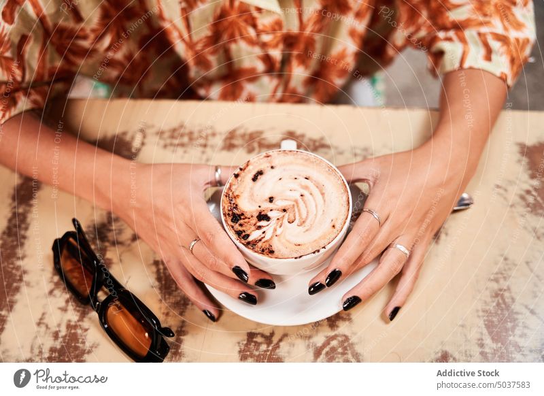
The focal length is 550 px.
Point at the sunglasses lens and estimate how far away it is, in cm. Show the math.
Location: (76, 268)
Endpoints: (68, 239), (86, 297)
Apparent size = √((86 - 68)² + (297 - 239)²) = 61 px
Physical size ≈ 5.5 cm
Distance = focal length · physical size / apparent size = 550 · 5.5 / 61 = 49.6 cm
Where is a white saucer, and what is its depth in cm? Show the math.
Location: (292, 292)
Endpoints: (206, 286), (364, 277)
Apparent size = √((364 - 206)² + (286 - 277)²) = 158 px
Physical size ≈ 13.0 cm
Distance = focal length · physical size / apparent size = 550 · 13.0 / 158 = 45.3 cm
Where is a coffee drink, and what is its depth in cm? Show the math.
Location: (286, 203)
Endpoints: (222, 207), (349, 201)
Apparent size = √((349 - 222)² + (207 - 201)²) = 127 px
Physical size ≈ 10.3 cm
Distance = focal length · physical size / apparent size = 550 · 10.3 / 127 = 44.6 cm
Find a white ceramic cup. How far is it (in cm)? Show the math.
Location: (298, 261)
Endpoints: (268, 272), (336, 167)
Apparent size = √((336 - 268)² + (272 - 167)²) = 125 px
Physical size ≈ 9.8 cm
Distance = focal length · physical size / apparent size = 550 · 9.8 / 125 = 43.1 cm
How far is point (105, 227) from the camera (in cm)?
53.8
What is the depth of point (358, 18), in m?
0.595
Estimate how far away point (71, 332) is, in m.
0.490
